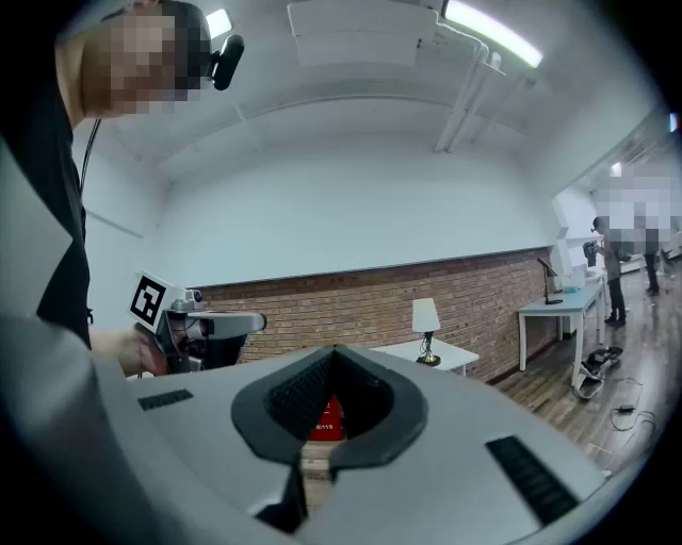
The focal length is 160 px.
At what distance from the camera does the spot at (347, 210) appear?
Answer:
136 centimeters
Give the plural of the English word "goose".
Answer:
Geese
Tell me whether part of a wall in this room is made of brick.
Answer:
Yes, the lower part of the back wall is brick.
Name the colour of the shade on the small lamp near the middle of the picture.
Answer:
The lampshade is white.
Along the viewing direction, how far away is the lamp @ (425, 320)?
Answer:
80 centimeters
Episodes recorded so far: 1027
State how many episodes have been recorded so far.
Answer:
1027 episodes
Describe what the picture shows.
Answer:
A wide-angle view over a grey gripper shows a person at the left holding a device with a black-and-white marker, in a room with tables, a lamp and other people in the background.
